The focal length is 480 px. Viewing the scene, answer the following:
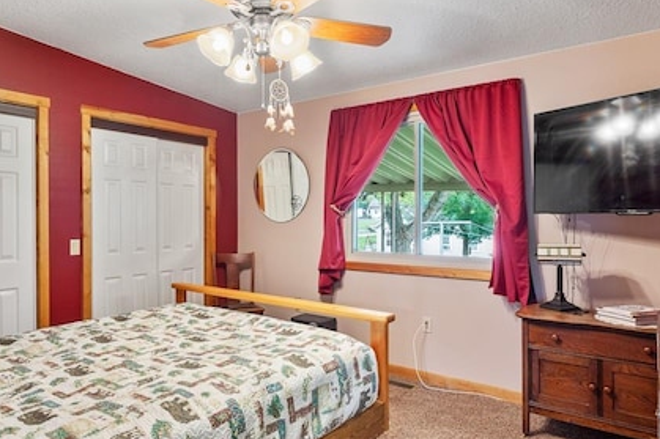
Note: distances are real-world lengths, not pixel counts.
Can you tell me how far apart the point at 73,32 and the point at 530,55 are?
9.92 feet

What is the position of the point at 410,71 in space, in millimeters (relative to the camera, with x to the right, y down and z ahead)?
(582, -1097, 3635)

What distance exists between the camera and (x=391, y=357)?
154 inches

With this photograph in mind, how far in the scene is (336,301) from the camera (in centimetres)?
423

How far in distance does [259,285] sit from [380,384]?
256 cm

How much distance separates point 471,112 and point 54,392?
304cm

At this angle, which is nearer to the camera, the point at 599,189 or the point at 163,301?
the point at 599,189

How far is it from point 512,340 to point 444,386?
62 cm

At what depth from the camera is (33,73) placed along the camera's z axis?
3158mm

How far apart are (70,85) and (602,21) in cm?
347

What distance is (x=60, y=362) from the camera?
187 cm

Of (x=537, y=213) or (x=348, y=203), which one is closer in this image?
(x=537, y=213)

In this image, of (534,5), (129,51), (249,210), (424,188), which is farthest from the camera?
(249,210)

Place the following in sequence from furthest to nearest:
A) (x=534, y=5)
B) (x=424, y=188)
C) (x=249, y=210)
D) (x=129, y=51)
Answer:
(x=249, y=210) > (x=424, y=188) > (x=129, y=51) > (x=534, y=5)

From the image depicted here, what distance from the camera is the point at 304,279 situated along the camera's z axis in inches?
172

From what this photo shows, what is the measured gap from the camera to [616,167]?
2.71 m

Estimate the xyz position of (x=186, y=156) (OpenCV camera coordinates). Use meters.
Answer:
(-1.33, -0.58, 4.30)

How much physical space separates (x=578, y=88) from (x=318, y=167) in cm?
202

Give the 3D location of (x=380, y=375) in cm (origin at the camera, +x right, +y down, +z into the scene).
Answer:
(23, 73, 226)

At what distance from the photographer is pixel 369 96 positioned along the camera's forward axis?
13.1ft

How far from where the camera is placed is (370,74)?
3.70 meters

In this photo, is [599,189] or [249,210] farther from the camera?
[249,210]

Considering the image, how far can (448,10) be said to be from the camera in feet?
8.91
